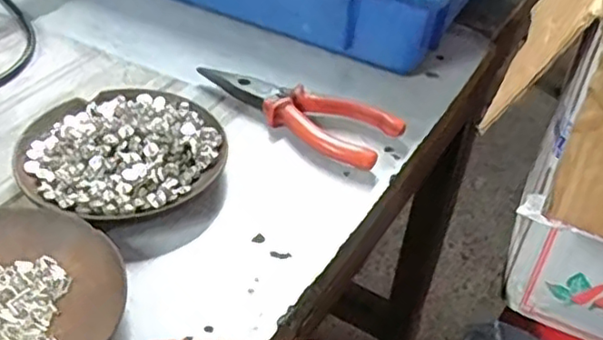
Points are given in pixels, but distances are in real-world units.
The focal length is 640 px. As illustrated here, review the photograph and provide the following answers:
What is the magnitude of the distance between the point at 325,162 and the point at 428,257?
1.265 ft

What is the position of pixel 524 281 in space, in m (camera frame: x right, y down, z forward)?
(0.164, 0.082, 0.466)

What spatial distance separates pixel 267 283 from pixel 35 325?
105 millimetres

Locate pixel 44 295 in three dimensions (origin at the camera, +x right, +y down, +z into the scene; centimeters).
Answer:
(-11.5, 5.6, 29.0)

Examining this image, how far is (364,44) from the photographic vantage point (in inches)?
18.91

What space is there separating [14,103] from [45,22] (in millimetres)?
111

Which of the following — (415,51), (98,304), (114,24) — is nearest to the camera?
(98,304)

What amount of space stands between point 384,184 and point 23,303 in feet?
0.670

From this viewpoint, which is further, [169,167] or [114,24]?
[114,24]

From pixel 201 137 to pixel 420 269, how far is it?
44.6cm

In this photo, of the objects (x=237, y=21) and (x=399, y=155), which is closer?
(x=399, y=155)

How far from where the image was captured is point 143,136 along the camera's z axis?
36.3 centimetres

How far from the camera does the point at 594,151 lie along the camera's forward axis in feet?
1.135

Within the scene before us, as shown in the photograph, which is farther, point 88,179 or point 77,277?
point 88,179

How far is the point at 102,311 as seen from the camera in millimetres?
281

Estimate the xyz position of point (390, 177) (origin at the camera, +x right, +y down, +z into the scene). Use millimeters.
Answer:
(54, 5, 386)

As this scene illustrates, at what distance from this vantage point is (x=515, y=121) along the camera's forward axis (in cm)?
151.3

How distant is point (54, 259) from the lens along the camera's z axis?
1.006 feet

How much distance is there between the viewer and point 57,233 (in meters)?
0.317

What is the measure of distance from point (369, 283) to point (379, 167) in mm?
897

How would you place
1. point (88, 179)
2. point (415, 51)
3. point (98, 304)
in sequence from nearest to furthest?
point (98, 304) → point (88, 179) → point (415, 51)

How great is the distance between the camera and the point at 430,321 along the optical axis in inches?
43.64

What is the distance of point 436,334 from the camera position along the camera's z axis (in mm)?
1104
